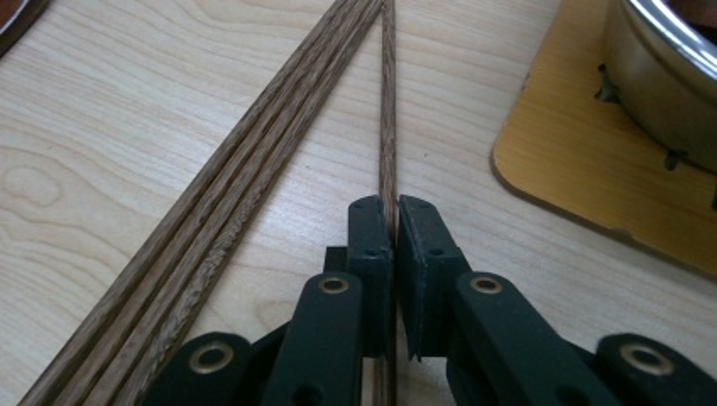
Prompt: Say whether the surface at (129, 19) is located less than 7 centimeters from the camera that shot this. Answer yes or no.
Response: no

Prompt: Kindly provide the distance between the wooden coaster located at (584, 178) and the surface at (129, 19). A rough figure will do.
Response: 19 centimeters

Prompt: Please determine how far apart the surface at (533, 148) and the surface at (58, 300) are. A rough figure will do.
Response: 16 centimeters

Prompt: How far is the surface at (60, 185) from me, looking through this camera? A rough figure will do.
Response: 13 centimeters

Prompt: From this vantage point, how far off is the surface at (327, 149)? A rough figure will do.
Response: 13 centimeters

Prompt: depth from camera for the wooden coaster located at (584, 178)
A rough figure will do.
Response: 12 centimeters

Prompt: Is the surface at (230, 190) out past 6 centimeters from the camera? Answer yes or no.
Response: yes

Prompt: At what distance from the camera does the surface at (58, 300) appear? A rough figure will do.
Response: 11 centimeters

